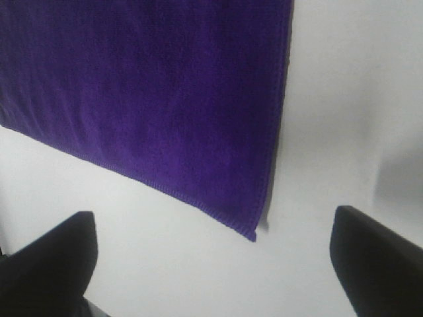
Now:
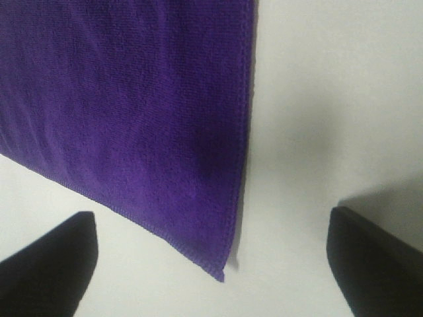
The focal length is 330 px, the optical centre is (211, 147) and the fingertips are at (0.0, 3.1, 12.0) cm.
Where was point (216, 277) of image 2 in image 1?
[248, 237]
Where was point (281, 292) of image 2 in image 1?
[310, 248]
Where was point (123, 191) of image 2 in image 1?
[157, 164]
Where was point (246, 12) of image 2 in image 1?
out of view
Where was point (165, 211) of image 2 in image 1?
[199, 180]
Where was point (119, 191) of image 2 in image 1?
[153, 164]
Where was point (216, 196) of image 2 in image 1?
[249, 162]
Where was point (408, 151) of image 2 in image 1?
out of view
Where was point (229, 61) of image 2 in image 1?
[267, 32]
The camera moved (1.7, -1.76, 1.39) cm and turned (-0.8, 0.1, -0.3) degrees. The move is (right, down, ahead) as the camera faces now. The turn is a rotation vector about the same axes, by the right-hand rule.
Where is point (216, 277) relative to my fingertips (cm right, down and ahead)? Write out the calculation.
Same point in image 1: (248, 237)
Lens distortion: small
Corrected for the turn = (248, 237) rotated by (0.8, -0.1, 0.3) degrees = (247, 232)
Parallax in y = 232 - 277 = -45 px
Pixels from centre = 232 - 147 = 85 px
Depth = (focal length * move down - pixels from centre * move ahead) / parallax = (330 * (-1.76) - 85 * 1.39) / (-45) = (-580.8 - 118.15) / (-45) = -698.95 / (-45) = 15.5 cm
Right of the camera = (x - centre x) * depth / focal length = (216 - 211) * 15.5 / 330 = 0.2 cm
Down from the camera = (y - centre y) * depth / focal length = (277 - 147) * 15.5 / 330 = 6.1 cm
Offset = (right, down, depth) - fingertips = (0.2, 6.1, 15.5) - (0.0, 3.1, 12.0) = (0.2, 3.0, 3.5) cm
Would the fingertips close on that exact spot? no
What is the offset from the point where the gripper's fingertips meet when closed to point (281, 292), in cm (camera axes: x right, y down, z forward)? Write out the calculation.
Same point in image 1: (310, 248)
Lens distortion: small
Corrected for the turn = (310, 248) rotated by (0.8, -0.1, 0.3) degrees = (308, 243)
Parallax in y = 243 - 292 = -49 px
Pixels from centre = 243 - 147 = 96 px
Depth = (focal length * move down - pixels from centre * move ahead) / parallax = (330 * (-1.76) - 96 * 1.39) / (-49) = (-580.8 - 133.44) / (-49) = -714.24 / (-49) = 14.6 cm
Right of the camera = (x - centre x) * depth / focal length = (281 - 211) * 14.6 / 330 = 3.1 cm
Down from the camera = (y - centre y) * depth / focal length = (292 - 147) * 14.6 / 330 = 6.4 cm
Offset = (right, down, depth) - fingertips = (3.1, 6.4, 14.6) - (0.0, 3.1, 12.0) = (3.1, 3.3, 2.6) cm
Would the fingertips close on that exact spot? no
